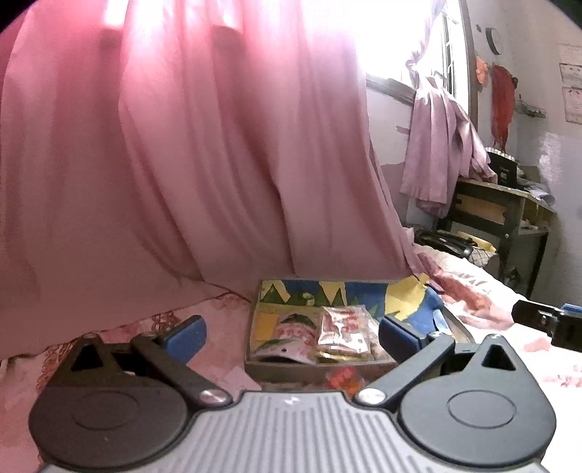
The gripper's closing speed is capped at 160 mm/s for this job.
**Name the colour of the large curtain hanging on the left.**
Dusty pink

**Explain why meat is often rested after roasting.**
Resting lets the juices settle back through the meat so that less runs out when it is carved.

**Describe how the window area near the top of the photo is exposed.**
It is overexposed and washed out to white.

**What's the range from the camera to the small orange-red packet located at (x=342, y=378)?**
27.4 cm

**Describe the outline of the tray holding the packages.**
It is roughly rectangular.

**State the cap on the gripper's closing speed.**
The closing speed is capped at 160 mm/s.

